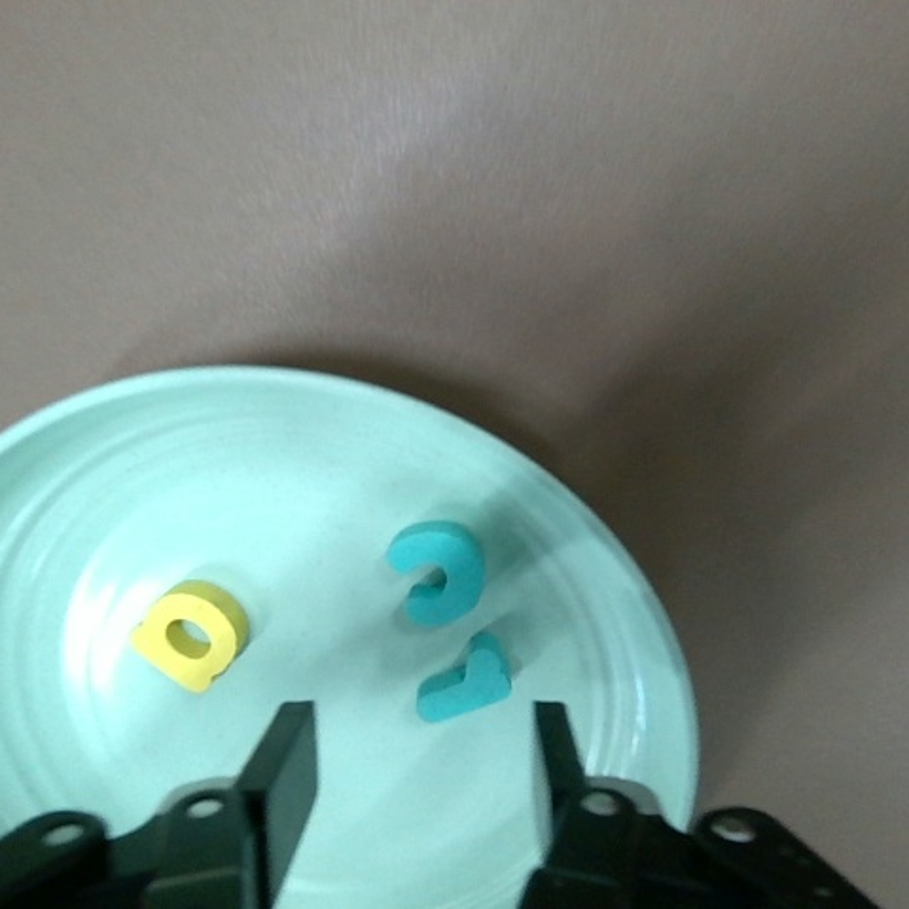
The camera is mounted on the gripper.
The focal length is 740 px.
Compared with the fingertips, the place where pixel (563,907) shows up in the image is lower.
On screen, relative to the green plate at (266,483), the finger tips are lower.
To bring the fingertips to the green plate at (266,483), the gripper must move 38 mm left, 56 mm up and 15 mm forward.
